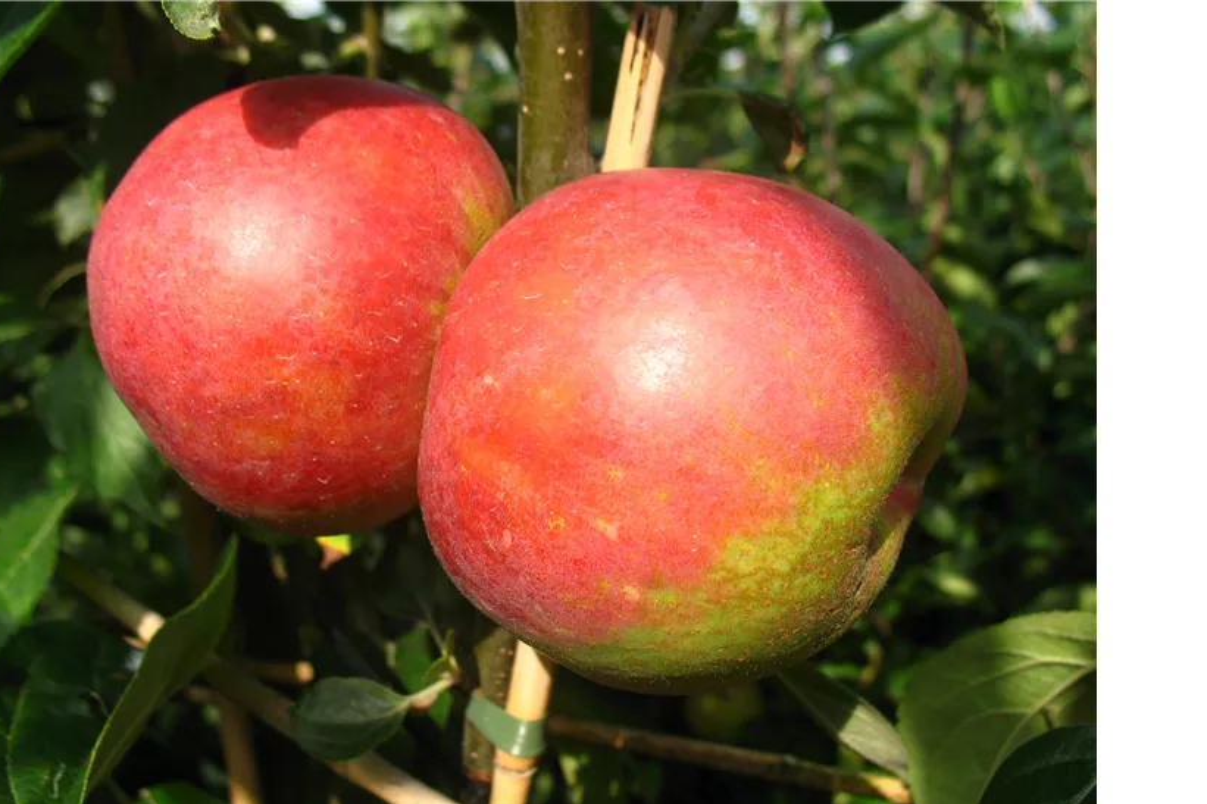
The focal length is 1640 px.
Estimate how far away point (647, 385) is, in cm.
22.6
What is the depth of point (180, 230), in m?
0.256
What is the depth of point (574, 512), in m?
0.231
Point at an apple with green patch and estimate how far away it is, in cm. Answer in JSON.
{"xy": [685, 428], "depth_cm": 22.6}
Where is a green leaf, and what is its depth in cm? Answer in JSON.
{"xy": [168, 665], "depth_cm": 28.9}
